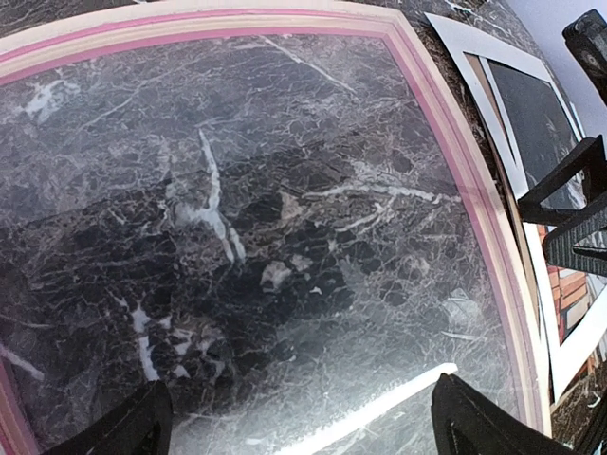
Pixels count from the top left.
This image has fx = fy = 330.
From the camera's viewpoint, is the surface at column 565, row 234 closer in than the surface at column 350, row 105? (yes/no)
Yes
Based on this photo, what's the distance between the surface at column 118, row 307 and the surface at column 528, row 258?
Approx. 12 inches
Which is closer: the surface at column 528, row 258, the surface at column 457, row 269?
The surface at column 457, row 269
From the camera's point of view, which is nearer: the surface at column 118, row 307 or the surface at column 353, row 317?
The surface at column 118, row 307
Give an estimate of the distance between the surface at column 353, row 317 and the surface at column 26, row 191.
Approx. 7 inches
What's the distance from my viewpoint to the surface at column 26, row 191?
Approx. 5 inches
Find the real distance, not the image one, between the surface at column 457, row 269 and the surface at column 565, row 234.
Approx. 3 inches
